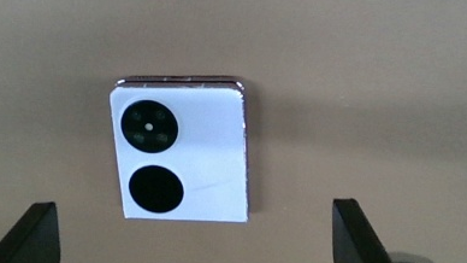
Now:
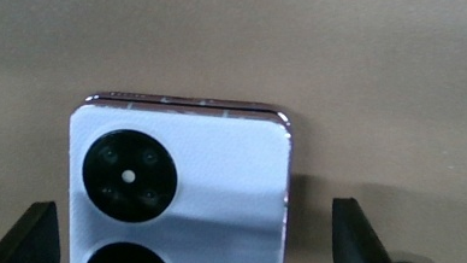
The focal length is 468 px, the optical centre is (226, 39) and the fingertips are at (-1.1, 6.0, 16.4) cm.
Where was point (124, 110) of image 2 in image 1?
[142, 88]
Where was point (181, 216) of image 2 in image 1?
[181, 148]
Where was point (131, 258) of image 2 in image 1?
[155, 174]
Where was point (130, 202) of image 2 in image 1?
[151, 141]
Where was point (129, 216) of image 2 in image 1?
[152, 149]
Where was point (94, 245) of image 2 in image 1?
[133, 167]
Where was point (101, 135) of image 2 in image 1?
[130, 104]
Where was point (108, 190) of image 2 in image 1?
[138, 135]
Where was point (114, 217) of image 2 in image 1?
[143, 151]
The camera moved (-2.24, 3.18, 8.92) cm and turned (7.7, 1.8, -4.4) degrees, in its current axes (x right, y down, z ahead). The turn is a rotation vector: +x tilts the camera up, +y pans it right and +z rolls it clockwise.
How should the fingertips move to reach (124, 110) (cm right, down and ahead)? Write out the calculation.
In image 1: (142, 88)
Lens distortion: small
Corrected for the turn = (142, 88) rotated by (-7.7, -1.8, 4.4) degrees = (119, 146)
Disparity in y = 146 - 110 = 36 px
Pixels from centre = 146 - 39 = 107 px
Depth = (focal length × move down - pixels from centre × move ahead) / disparity = (468 × 3.18 - 107 × 8.92) / 36 = (1488.24 - 954.44) / 36 = 533.8 / 36 = 14.8 cm
Right of the camera = (x - centre x) × depth / focal length = (124 - 226) × 14.8 / 468 = -3.2 cm
Down from the camera = (y - centre y) × depth / focal length = (110 - 39) × 14.8 / 468 = 2.2 cm
From the fingertips = (right, down, depth) - fingertips = (-3.2, 2.2, 14.8) - (-1.1, 6.0, 16.4) = (-2.1, -3.8, -1.6) cm
Would closing now pinch that exact spot? no
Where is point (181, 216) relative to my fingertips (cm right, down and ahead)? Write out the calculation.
In image 1: (181, 148)
Lens distortion: small
Corrected for the turn = (181, 148) rotated by (-7.7, -1.8, 4.4) degrees = (153, 213)
Disparity in x = 153 - 181 = -28 px
Pixels from centre = 153 - 226 = -73 px
Depth = (focal length × move right - pixels from centre × move ahead) / disparity = (468 × (-2.24) - (-73) × 8.92) / (-28) = (-1048.32 - (-651.16)) / (-28) = -397.16 / (-28) = 14.2 cm
Right of the camera = (x - centre x) × depth / focal length = (181 - 226) × 14.2 / 468 = -1.4 cm
Down from the camera = (y - centre y) × depth / focal length = (216 - 39) × 14.2 / 468 = 5.4 cm
From the fingertips = (right, down, depth) - fingertips = (-1.4, 5.4, 14.2) - (-1.1, 6.0, 16.4) = (-0.3, -0.6, -2.2) cm
Would closing now pinch that exact spot? yes
